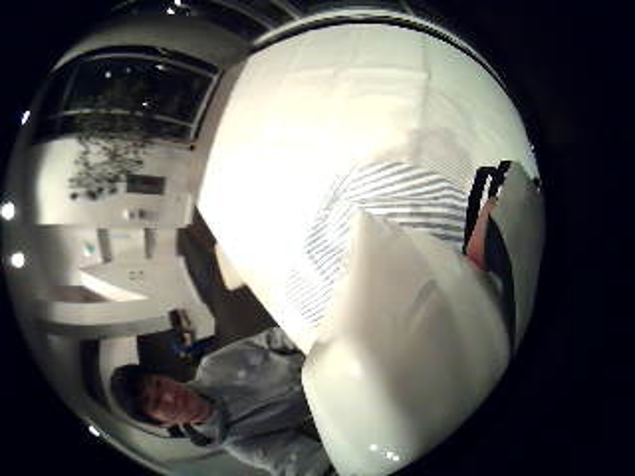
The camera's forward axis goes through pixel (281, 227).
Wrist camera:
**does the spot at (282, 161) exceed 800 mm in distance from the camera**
no

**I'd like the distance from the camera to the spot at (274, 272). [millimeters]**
about 403 mm

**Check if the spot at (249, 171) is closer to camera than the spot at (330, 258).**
no

